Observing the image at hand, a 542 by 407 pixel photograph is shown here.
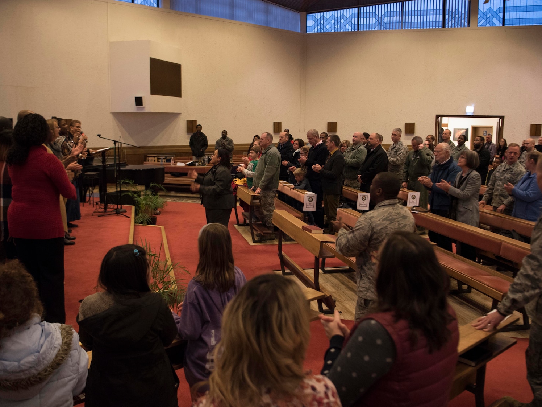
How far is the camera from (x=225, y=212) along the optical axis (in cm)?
627

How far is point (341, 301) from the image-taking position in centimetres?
525

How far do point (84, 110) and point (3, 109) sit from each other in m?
1.97

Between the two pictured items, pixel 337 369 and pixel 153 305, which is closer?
pixel 337 369

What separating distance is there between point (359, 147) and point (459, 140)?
310cm

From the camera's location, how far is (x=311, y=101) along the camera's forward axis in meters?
18.1

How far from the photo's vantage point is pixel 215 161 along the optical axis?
20.1 ft

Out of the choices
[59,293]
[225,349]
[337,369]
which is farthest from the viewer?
[59,293]

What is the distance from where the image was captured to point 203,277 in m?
2.55

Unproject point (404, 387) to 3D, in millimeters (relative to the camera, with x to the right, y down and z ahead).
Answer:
(427, 591, 1569)

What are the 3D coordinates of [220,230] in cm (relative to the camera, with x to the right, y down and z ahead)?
(-27, 15, 262)

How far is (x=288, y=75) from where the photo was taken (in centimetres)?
1771

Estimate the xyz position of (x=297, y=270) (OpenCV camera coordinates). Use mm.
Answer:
(289, 721, 5321)

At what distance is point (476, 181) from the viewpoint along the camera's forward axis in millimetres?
5576

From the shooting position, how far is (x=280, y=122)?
17.7m

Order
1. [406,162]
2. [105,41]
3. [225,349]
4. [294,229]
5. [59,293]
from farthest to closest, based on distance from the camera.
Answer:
1. [105,41]
2. [406,162]
3. [294,229]
4. [59,293]
5. [225,349]

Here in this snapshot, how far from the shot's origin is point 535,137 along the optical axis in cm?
1597

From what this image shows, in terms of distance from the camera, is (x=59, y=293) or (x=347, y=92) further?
(x=347, y=92)

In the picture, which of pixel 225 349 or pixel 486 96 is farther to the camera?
pixel 486 96

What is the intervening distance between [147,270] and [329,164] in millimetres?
5824

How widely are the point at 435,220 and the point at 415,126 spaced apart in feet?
39.0

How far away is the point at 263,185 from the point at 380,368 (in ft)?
19.3

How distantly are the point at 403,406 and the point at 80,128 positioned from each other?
8.23 meters
